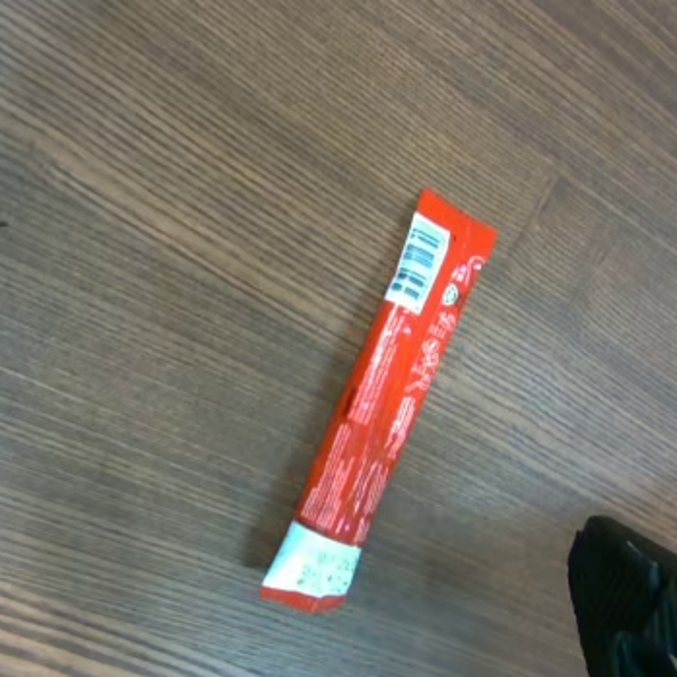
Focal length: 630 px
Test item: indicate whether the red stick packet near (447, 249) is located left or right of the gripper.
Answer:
right
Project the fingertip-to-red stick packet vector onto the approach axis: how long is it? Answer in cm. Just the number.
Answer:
14.8
